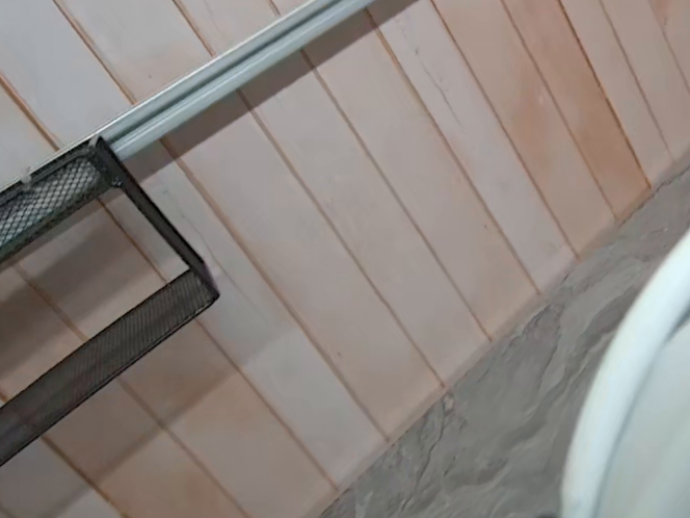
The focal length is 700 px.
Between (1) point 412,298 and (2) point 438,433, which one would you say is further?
(1) point 412,298

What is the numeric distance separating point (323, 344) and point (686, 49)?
55.9 centimetres

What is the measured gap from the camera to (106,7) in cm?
66.8

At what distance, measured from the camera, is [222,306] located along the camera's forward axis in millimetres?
745

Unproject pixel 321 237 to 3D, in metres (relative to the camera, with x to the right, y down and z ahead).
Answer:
(-0.016, -0.022, 0.754)

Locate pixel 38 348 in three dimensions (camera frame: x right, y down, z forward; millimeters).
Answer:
(-235, 62, 715)

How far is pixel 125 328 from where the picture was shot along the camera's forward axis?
633 millimetres

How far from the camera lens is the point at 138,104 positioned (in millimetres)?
645

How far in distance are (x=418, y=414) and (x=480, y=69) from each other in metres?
0.358

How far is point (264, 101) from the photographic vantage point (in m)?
0.714

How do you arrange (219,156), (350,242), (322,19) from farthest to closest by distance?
(350,242)
(219,156)
(322,19)

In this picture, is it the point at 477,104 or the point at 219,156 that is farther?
the point at 477,104

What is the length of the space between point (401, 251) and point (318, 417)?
6.86 inches

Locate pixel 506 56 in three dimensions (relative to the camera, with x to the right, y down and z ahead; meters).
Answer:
(0.176, -0.211, 0.763)

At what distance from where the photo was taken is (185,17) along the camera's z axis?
2.241ft

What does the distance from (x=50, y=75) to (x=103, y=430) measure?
0.289 metres

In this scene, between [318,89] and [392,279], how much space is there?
0.200 metres

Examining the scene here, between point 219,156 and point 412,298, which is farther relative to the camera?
point 412,298

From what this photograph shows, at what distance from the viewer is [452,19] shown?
0.740 m

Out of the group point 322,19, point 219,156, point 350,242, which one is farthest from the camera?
point 350,242

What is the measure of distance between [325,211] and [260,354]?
0.140 m

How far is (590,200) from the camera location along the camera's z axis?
82.5 centimetres

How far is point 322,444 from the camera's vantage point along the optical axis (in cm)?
79.4
